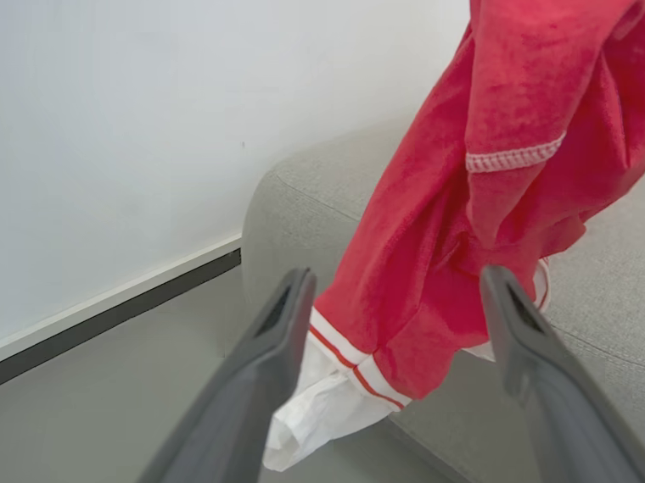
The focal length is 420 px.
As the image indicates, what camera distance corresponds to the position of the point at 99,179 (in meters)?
0.637

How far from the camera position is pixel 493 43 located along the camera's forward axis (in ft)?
0.413

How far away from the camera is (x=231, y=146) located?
77.1cm

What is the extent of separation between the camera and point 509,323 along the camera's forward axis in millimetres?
83

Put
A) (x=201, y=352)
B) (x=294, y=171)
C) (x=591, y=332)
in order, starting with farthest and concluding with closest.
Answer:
(x=201, y=352) > (x=294, y=171) > (x=591, y=332)

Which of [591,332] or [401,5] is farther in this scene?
[401,5]

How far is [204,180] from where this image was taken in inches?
29.92

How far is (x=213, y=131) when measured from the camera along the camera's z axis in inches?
28.87

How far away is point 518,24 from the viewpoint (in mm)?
121

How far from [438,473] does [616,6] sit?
0.591 meters

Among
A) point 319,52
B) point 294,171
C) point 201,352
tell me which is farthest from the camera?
point 319,52

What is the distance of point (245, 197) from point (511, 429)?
2.081ft

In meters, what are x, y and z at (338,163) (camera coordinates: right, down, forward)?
(0.021, -0.099, 0.531)

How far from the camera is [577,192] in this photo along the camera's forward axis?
0.493 feet

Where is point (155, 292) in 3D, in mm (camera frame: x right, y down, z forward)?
(-293, 92, 784)

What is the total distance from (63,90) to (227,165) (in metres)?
0.276

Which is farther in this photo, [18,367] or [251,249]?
[18,367]

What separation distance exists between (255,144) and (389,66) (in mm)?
414

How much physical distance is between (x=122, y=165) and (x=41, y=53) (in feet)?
0.557

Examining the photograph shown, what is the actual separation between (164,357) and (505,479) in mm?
542

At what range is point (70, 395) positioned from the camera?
64.2 cm

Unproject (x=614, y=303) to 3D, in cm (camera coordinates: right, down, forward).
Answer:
(26.5, 5.7, 33.6)

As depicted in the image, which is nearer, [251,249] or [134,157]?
[251,249]
